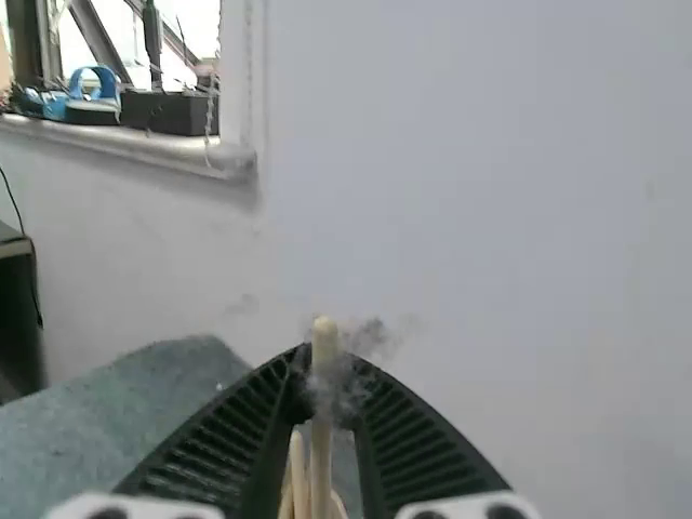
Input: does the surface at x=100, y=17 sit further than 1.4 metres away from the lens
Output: no
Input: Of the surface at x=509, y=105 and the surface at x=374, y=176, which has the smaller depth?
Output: the surface at x=509, y=105
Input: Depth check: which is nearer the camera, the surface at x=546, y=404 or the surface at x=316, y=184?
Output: the surface at x=546, y=404
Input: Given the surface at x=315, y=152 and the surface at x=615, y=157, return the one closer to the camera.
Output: the surface at x=615, y=157
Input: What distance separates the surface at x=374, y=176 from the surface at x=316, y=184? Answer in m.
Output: around 0.064 metres
